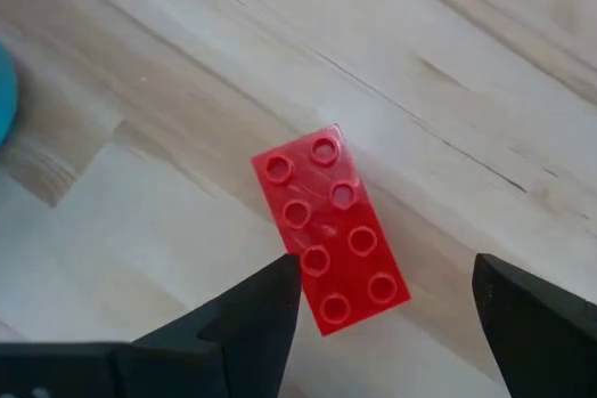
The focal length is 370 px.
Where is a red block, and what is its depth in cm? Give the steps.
Location: (354, 286)
Endpoints: (294, 141), (367, 317)
Size in pixels = √((367 - 294)² + (317 - 141)²) = 191 px
Real size ≈ 6.1 cm
Distance from the camera = focal length × real size / size in pixels = 370 × 6.1 / 191 = 11.8 cm
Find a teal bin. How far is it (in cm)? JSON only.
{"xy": [0, 78], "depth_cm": 12.8}
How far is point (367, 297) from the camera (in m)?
0.12
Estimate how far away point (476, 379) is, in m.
0.14
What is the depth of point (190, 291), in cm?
13.7
